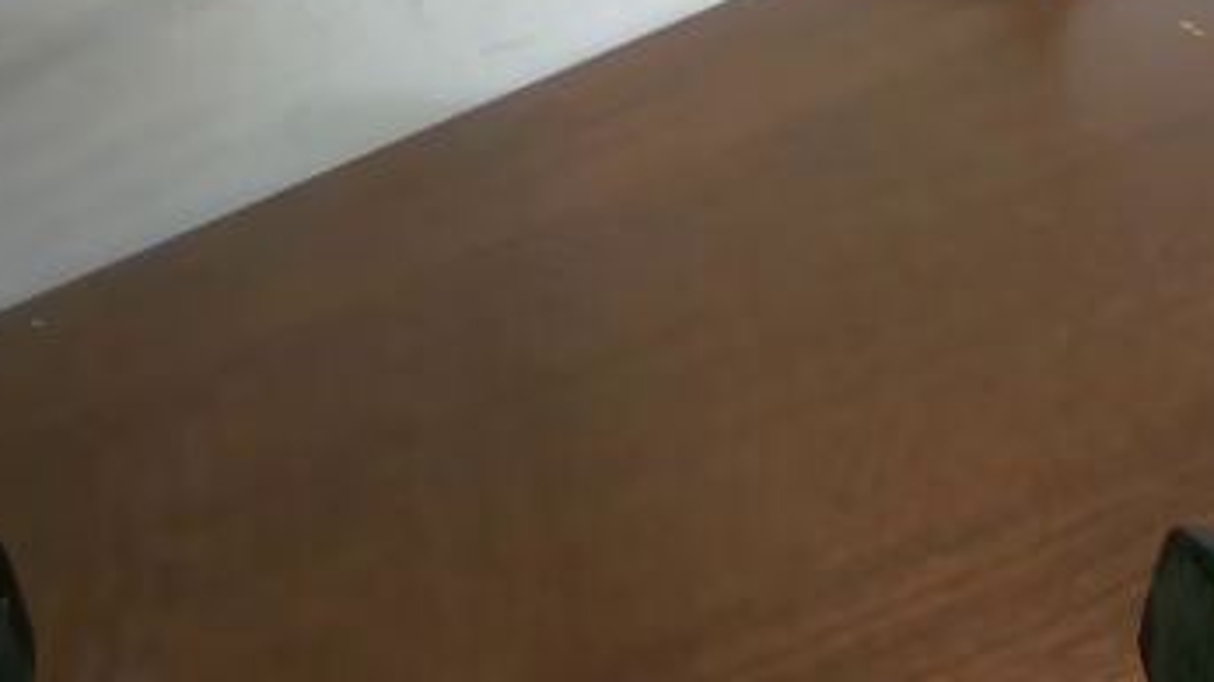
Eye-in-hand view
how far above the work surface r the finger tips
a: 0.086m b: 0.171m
b
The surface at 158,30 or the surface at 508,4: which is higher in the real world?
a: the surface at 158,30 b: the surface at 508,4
a
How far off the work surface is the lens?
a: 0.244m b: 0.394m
a
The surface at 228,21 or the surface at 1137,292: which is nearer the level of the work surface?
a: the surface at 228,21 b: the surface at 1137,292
b
